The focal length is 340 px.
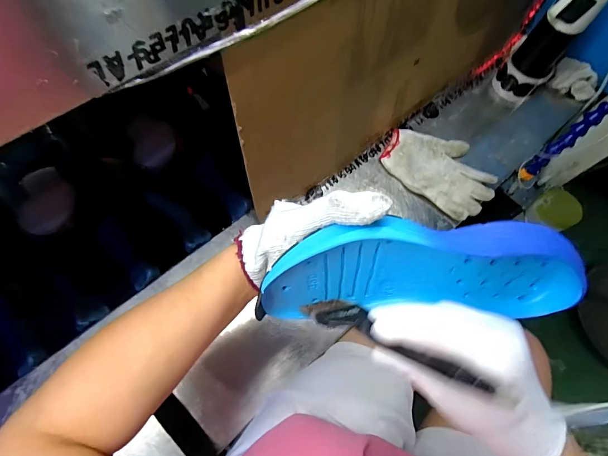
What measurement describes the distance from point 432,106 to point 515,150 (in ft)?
0.568

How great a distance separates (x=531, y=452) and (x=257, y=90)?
13.74 inches

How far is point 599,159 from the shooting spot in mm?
744

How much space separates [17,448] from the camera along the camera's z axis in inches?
8.74

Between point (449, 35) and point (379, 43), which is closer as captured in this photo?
point (379, 43)

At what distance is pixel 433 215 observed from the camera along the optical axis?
0.573 meters

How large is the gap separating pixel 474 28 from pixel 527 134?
9.10 inches

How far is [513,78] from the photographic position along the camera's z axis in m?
0.623

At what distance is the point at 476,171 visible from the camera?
1.915ft

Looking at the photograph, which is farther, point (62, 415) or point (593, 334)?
point (593, 334)

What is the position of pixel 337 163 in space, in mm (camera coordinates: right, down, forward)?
(56, -108, 566)

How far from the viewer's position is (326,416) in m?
0.405

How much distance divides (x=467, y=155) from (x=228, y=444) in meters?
0.603

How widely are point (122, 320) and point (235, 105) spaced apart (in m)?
0.208

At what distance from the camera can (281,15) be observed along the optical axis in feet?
0.872

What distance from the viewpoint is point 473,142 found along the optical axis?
633mm

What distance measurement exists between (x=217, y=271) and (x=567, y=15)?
0.611 meters

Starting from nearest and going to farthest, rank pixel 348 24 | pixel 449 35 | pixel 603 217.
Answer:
pixel 348 24
pixel 449 35
pixel 603 217

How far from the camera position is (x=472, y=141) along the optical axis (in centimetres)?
63.5

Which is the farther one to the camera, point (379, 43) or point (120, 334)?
point (379, 43)

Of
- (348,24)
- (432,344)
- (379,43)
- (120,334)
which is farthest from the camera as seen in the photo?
(379,43)

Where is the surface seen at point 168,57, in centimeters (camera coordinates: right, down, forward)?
(-9.3, -11.7, 23.2)

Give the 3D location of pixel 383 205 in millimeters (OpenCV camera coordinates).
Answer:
(55, -16, 233)
